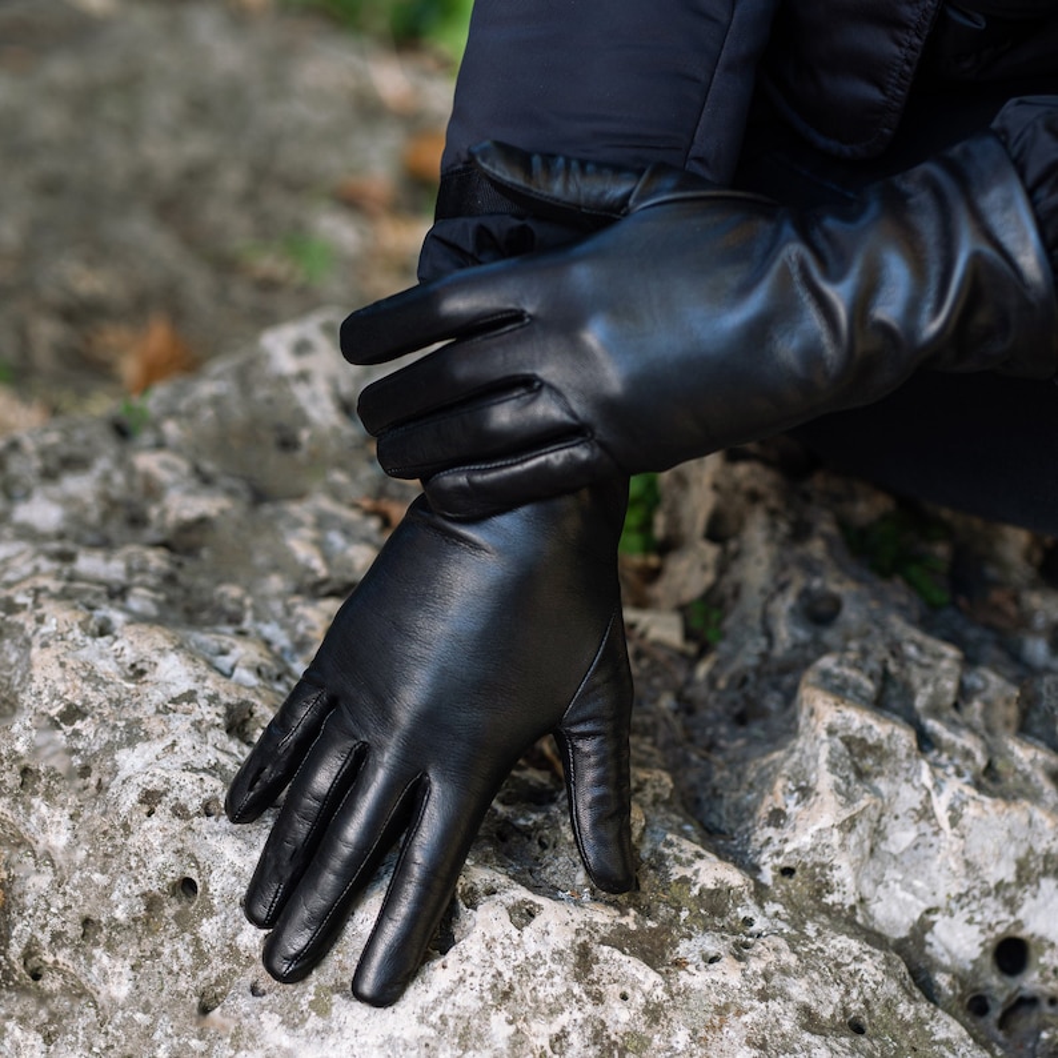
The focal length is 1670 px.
> Quick one: depth of the black leather glove seen at column 443, row 728? I need it in millimeters.
528 millimetres
> What's the camera depth reading for the surface at column 495, row 656? I need it in millimeters.
531 millimetres
> What's the distance to the surface at column 8, row 889 from the camera position? I need it in millimeters.
557 millimetres
> How far does the surface at column 399, row 455 lie from the point of view of this shot? I need it in millimeters.
546 millimetres
